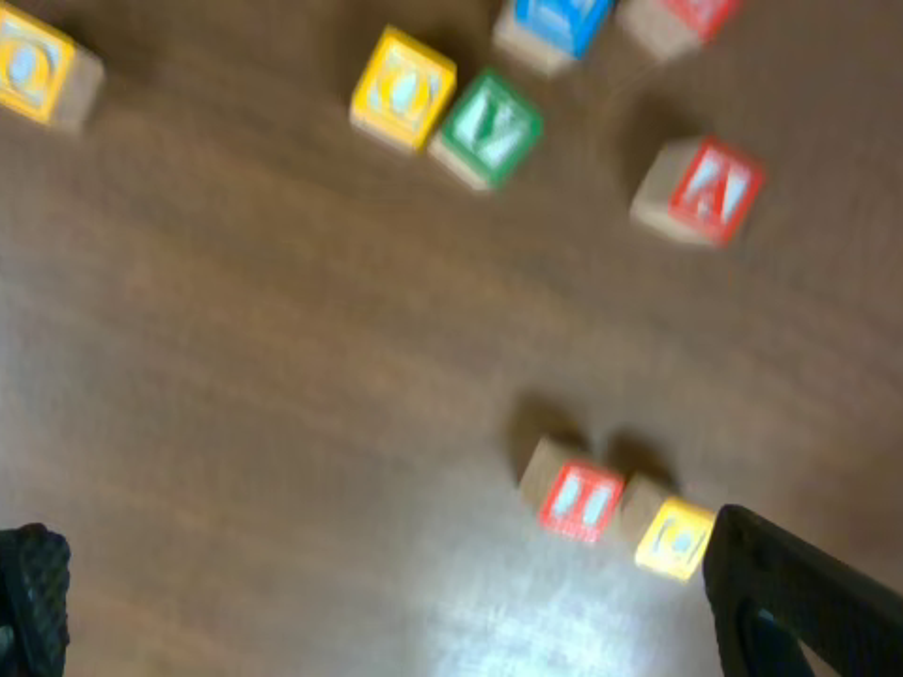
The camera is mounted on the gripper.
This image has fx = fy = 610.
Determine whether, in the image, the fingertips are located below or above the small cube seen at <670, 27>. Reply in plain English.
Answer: The fingertips appear below the small cube seen at <670, 27> in the image.
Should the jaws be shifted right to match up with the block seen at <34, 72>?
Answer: nope
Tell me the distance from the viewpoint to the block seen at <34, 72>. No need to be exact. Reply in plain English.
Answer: The depth is 217 mm.
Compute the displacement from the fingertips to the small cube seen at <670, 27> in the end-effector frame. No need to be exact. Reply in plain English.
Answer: You'd move 117 mm to the right, 78 mm up and 193 mm forward.
